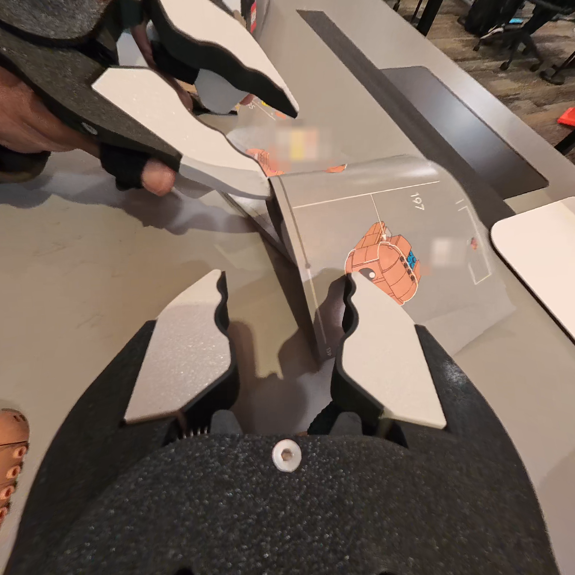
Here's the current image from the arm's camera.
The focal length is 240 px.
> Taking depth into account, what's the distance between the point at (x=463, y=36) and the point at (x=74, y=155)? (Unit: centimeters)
417.1
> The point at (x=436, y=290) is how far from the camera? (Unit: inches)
6.5
